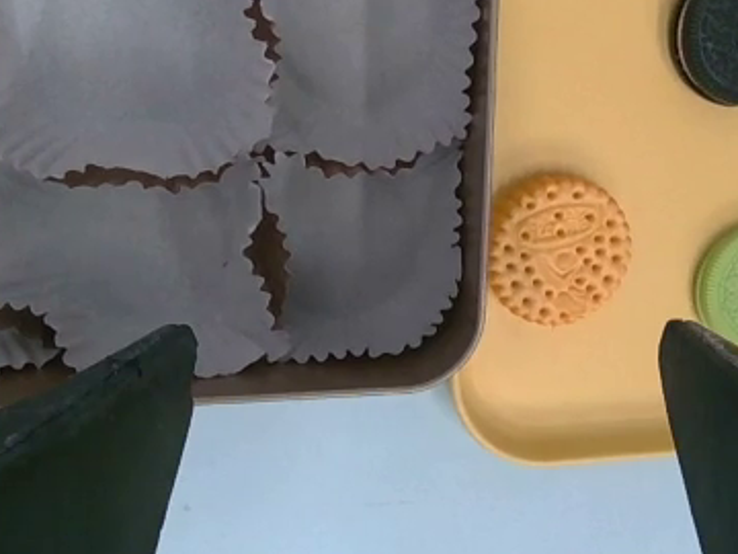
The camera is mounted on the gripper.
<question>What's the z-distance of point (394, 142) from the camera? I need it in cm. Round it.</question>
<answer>~22 cm.</answer>
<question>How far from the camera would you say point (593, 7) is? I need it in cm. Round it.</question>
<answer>~24 cm.</answer>
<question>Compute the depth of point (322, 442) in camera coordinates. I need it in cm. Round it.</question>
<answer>~27 cm.</answer>
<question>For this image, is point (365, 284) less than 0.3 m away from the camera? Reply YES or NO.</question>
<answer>YES.</answer>
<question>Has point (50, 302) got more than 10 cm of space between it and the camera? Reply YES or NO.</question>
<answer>YES.</answer>
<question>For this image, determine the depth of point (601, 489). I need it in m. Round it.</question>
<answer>~0.29 m.</answer>
